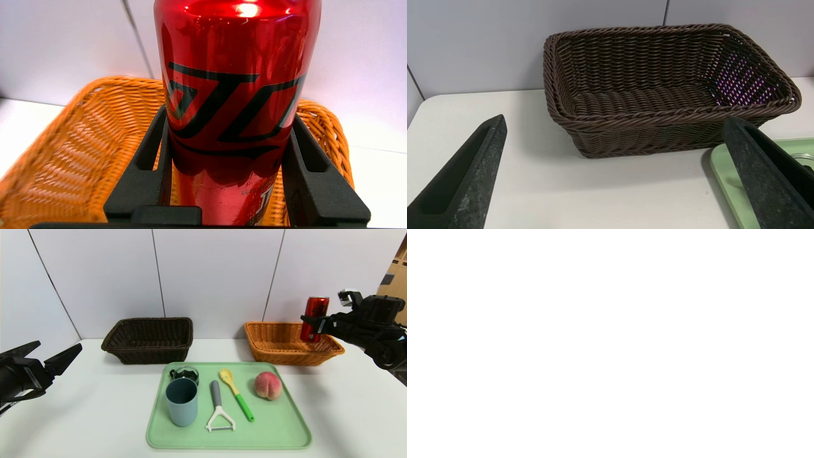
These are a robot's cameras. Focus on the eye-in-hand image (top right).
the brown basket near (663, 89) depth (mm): 487
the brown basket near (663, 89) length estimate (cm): 29.9
